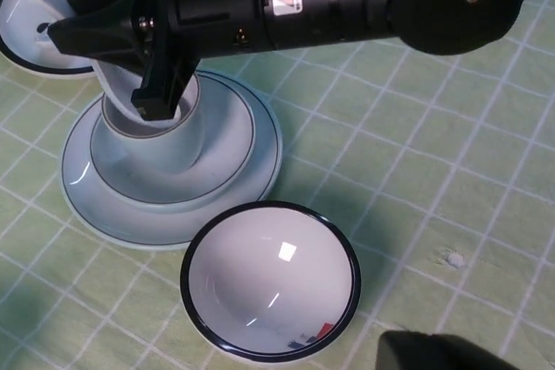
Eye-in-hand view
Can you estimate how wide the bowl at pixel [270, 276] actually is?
112 millimetres

